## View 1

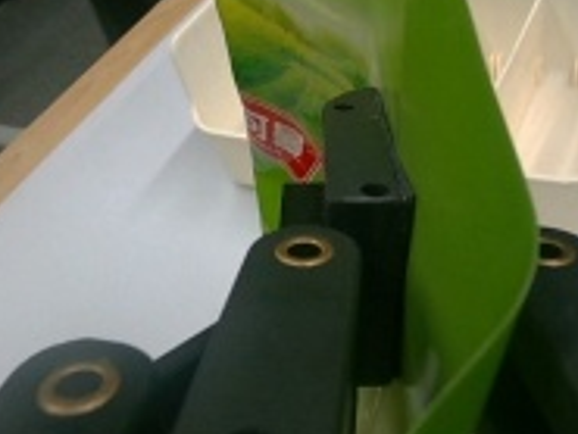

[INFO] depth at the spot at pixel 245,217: 39 centimetres
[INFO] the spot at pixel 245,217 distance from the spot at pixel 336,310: 32 centimetres
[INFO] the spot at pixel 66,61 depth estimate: 204 centimetres
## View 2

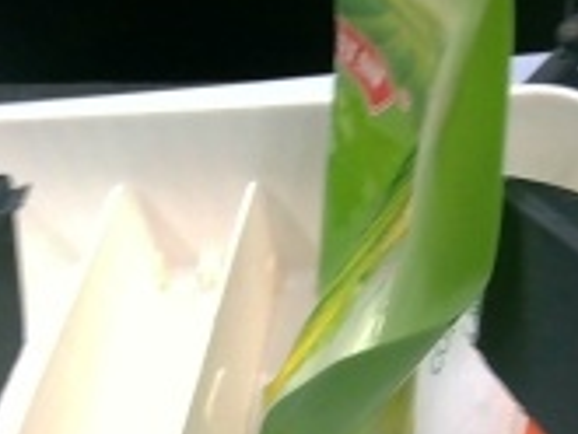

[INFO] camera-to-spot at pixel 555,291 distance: 9 centimetres
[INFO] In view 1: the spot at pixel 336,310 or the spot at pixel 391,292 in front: the spot at pixel 336,310
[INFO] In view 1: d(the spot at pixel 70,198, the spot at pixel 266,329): 41 centimetres
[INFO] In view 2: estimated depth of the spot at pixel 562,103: 24 centimetres
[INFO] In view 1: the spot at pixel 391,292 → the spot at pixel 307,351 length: 3 centimetres
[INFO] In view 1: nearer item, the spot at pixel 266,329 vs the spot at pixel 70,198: the spot at pixel 266,329
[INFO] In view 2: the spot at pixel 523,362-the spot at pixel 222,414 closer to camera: the spot at pixel 523,362
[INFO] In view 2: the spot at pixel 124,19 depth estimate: 148 centimetres
